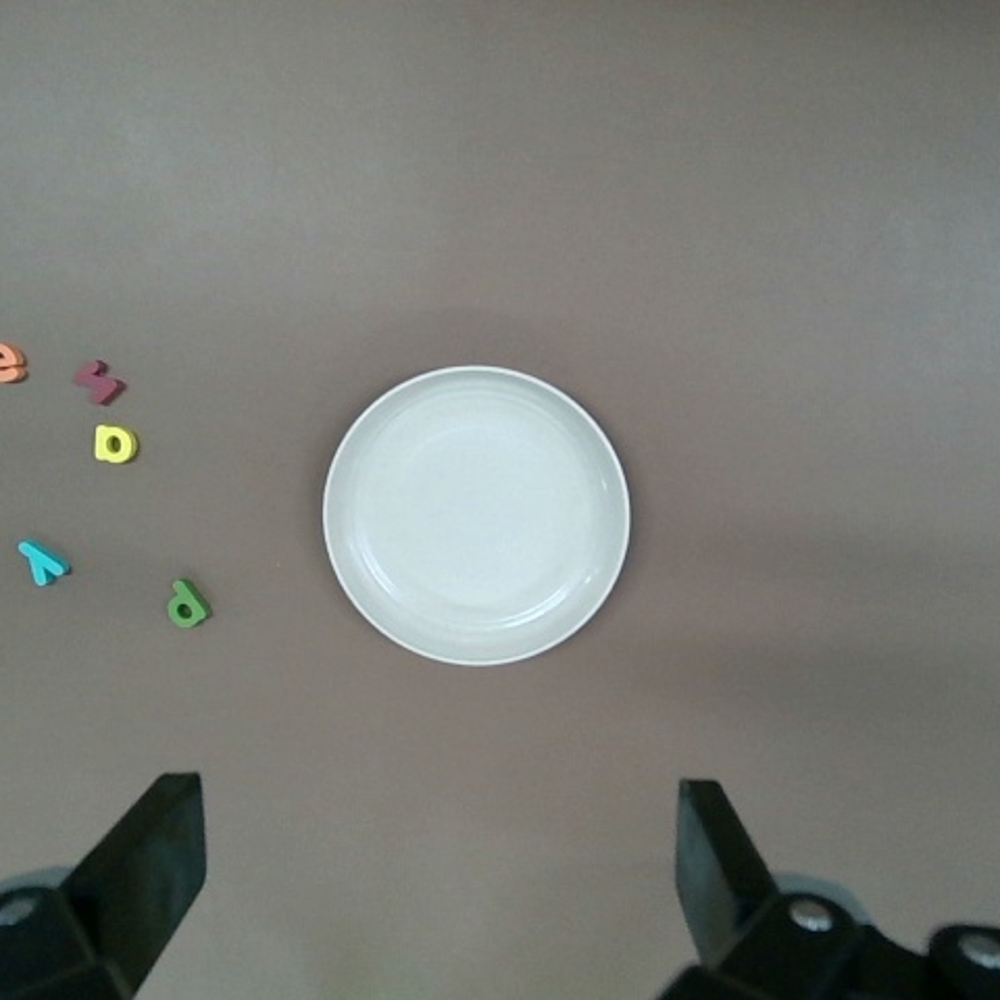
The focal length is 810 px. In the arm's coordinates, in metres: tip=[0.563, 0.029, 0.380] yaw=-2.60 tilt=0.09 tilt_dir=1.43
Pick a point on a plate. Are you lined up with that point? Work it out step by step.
Plate: pixel (476, 488)
Going straight down, the gripper lands at: (510, 488)
Gap right in the picture ≈ -0.022 m
Gap up in the picture ≈ 0.000 m
Picture right, in the arm's axes = (cos(yaw), sin(yaw)) = (cos(-2.60), sin(-2.60)) = (-0.857, -0.516)
Picture up, in the arm's axes = (-sin(yaw), cos(yaw)) = (0.516, -0.857)
Move = gap right × picture right + gap up × picture up = -0.022 × (-0.857, -0.516) + 0.000 × (0.516, -0.857) = (0.019, 0.011) m
Goal = tip + move = (0.563, 0.029) + (0.019, 0.011) = (0.582, 0.040) m
Length of the move = √(0.019² + 0.011²) = 0.022 m
Lined up (within 0.02 m)? 0.022 ≥ 0.02, so no
